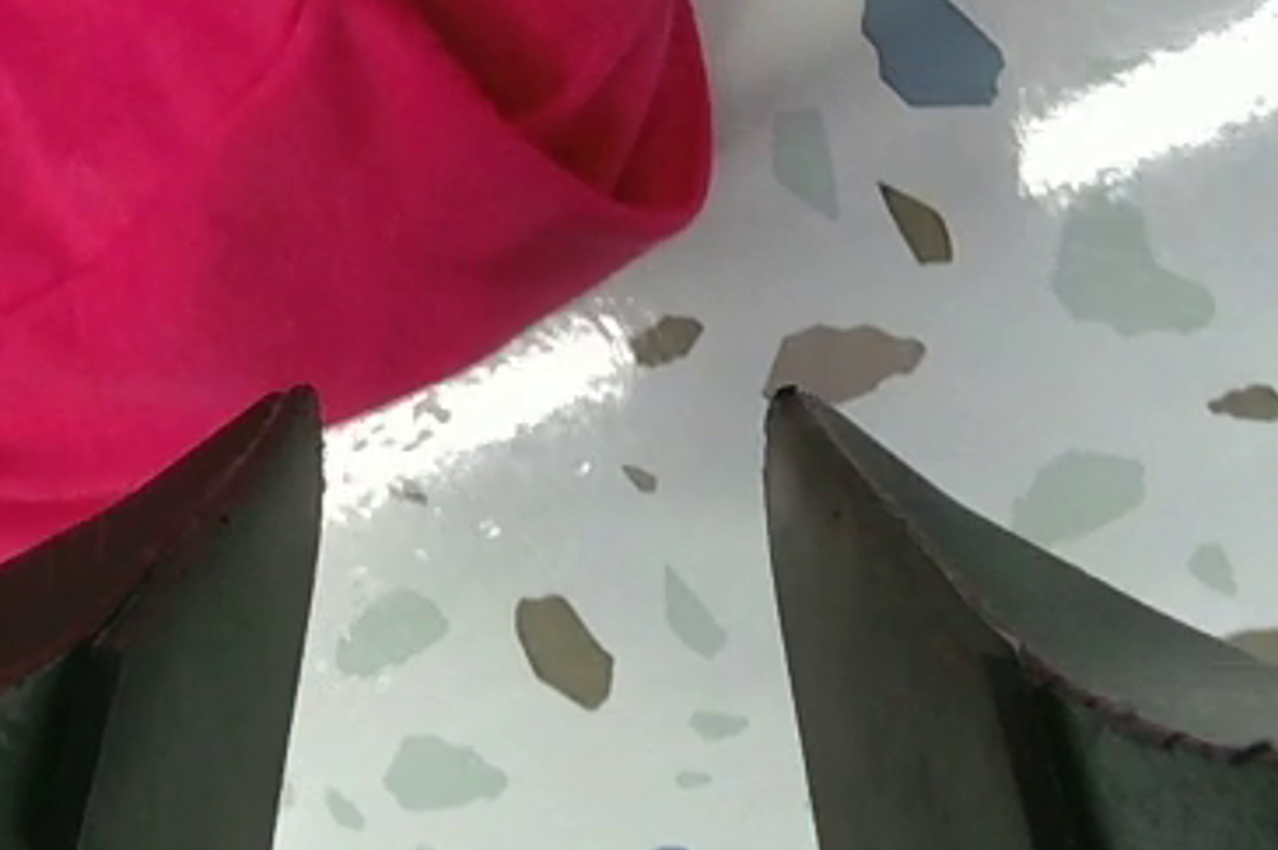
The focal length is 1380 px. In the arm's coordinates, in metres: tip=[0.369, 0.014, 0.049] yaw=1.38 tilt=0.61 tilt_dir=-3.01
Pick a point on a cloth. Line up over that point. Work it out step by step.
Cloth: pixel (1, 29)
Going straight down, the gripper lands at: (604, 316)
Offset right in the picture ≈ -0.079 m
Offset up in the picture ≈ 0.038 m
Picture right, in the arm's axes = (cos(yaw), sin(yaw)) = (cos(1.38), sin(1.38)) = (0.190, 0.982)
Picture up, in the arm's axes = (-sin(yaw), cos(yaw)) = (-0.982, 0.190)
Move = offset right × picture right + offset up × picture up = -0.079 × (0.190, 0.982) + 0.038 × (-0.982, 0.190) = (-0.052, -0.070) m
Goal = tip + move = (0.369, 0.014) + (-0.052, -0.070) = (0.317, -0.056) m
Distance to move = √((-0.052)² + (-0.070)²) = 0.087 m
Lined up to begin with (within 0.02 m)? 0.087 ≥ 0.02, so no
